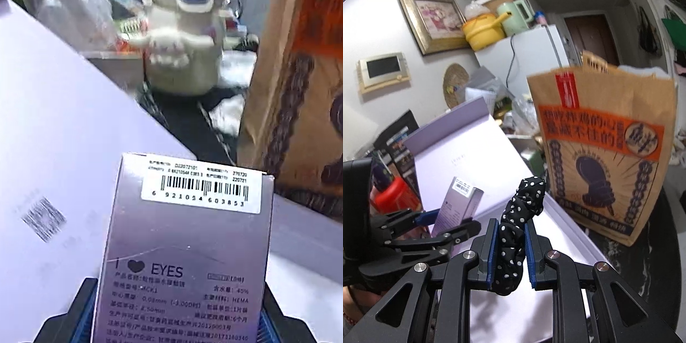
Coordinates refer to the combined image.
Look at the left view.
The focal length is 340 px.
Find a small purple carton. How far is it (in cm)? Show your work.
Location: (182, 295)
Edges: (98, 289), (261, 310)
Size in the image = sqrt((261 - 98)^2 + (310 - 289)^2) = 164 px
True size ≈ 4.9 cm
Depth = focal length * true size / size in the image = 340 * 4.9 / 164 = 10.2 cm
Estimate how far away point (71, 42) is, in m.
0.307
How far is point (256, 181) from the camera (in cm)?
10.5
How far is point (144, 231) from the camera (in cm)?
10.0
